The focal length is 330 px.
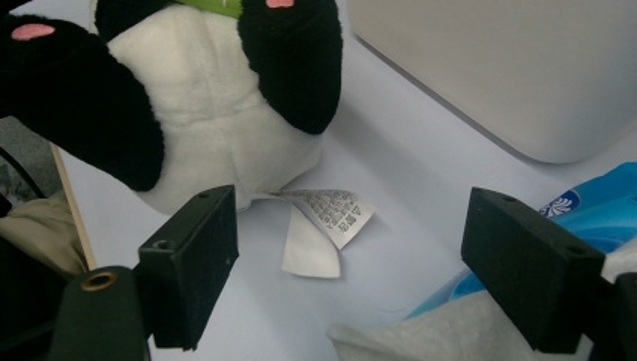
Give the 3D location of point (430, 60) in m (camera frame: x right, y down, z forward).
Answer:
(0.085, -0.091, 0.247)

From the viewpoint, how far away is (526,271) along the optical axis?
7.4 cm

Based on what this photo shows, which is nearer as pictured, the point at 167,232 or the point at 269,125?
the point at 167,232

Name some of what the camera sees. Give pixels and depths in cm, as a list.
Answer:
- table sheet (421, 187): 22.1 cm

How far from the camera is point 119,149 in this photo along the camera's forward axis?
148mm

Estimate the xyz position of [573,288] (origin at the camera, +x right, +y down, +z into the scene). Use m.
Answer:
(0.051, 0.021, 0.064)

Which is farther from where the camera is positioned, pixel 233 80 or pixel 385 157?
pixel 385 157

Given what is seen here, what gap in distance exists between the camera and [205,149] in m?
0.168

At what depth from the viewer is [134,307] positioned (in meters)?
0.055

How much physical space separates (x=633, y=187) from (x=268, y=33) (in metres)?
0.162

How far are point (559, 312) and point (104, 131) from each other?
16.6 centimetres

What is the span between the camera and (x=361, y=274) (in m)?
0.192

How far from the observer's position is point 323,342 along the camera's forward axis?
0.570ft

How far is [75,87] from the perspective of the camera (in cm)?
12.5

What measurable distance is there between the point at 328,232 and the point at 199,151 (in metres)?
0.093

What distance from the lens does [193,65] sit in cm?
15.6

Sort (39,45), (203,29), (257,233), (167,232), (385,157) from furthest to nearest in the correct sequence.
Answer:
(385,157), (257,233), (203,29), (39,45), (167,232)

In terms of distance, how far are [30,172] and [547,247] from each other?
158.7cm
